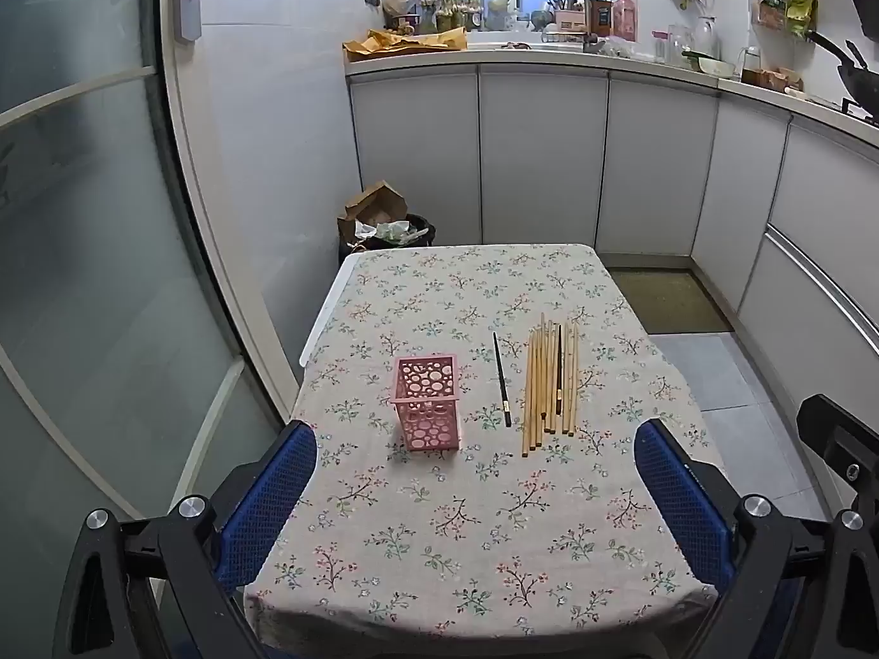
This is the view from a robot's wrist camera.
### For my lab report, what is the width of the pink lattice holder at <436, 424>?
73 mm.

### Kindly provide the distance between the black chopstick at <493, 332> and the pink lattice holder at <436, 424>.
254 mm.

